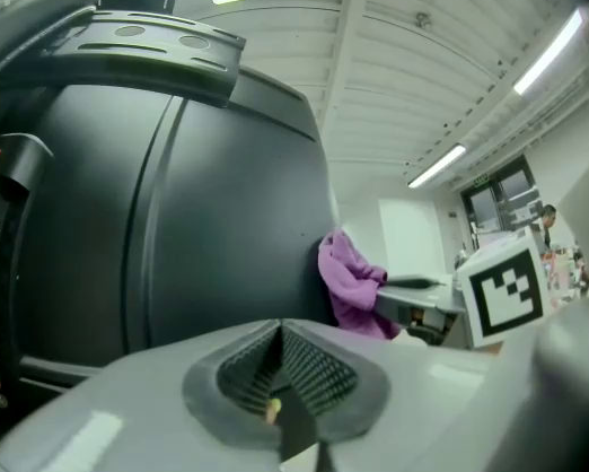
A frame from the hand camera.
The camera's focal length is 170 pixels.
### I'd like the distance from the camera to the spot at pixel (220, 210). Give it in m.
~0.159 m

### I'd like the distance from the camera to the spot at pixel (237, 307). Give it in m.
~0.144 m

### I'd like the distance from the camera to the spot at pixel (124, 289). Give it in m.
~0.090 m

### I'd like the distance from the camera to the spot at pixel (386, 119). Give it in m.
~1.819 m

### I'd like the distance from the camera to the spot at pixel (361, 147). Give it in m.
~2.390 m

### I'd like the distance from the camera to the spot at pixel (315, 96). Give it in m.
~1.491 m

